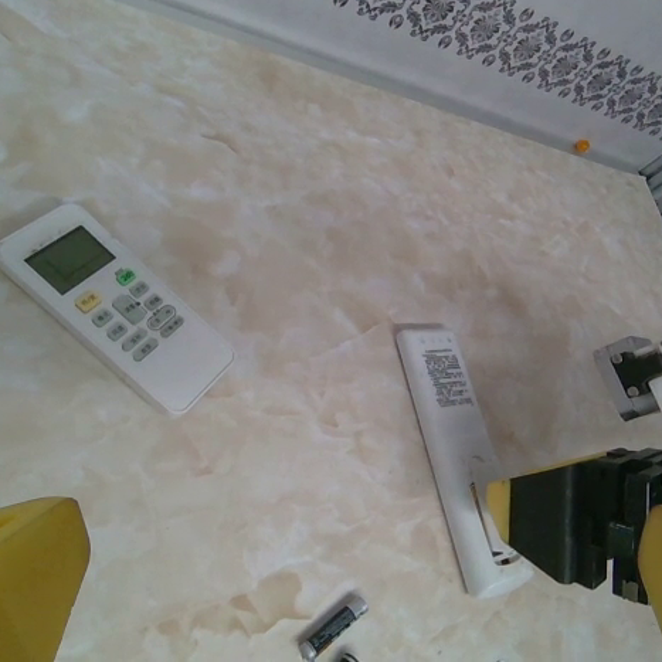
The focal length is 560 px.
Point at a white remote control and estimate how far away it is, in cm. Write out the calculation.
Pixel: (64, 258)
Edges: (28, 226), (206, 390)
Apparent size = sqrt((206 - 28)^2 + (390 - 226)^2) = 242 px
True size ≈ 13.0 cm
Depth = focal length * true size / apparent size = 560 * 13.0 / 242 = 30.1 cm
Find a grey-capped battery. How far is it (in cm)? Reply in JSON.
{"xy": [332, 632], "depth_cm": 29.2}
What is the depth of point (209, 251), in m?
0.364
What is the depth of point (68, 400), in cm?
28.5
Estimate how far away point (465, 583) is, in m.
0.350
